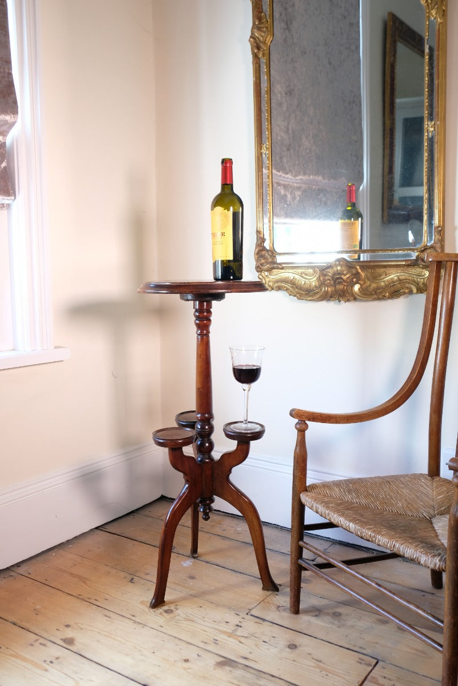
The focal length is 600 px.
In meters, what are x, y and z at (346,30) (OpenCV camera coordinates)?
(0.39, -1.03, 1.98)

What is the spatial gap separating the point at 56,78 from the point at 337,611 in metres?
1.95

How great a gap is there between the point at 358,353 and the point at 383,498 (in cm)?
68

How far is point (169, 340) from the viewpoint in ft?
8.51

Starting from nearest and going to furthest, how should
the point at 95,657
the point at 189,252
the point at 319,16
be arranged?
the point at 95,657
the point at 319,16
the point at 189,252

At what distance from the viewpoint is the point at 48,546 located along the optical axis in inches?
83.3

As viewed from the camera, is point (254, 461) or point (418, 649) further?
point (254, 461)

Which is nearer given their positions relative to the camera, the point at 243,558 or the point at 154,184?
the point at 243,558

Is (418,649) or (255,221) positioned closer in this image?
(418,649)

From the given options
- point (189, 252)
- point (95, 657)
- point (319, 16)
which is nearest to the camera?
point (95, 657)

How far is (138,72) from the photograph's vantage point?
2438mm

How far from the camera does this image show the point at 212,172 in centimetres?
238

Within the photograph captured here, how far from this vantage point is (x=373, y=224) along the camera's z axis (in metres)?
1.98

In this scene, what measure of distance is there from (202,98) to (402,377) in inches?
52.2

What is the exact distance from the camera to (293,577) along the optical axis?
170 cm

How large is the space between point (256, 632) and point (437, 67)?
172 centimetres

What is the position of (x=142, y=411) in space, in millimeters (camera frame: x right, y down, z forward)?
(-365, 292, 2553)

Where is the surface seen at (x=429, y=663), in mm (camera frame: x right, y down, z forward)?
(495, 793, 1493)

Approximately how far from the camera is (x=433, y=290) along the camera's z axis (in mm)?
1792

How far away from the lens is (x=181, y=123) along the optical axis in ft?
8.05

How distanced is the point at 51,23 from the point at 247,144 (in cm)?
79

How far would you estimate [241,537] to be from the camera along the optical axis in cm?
222

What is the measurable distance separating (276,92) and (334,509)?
1459 millimetres
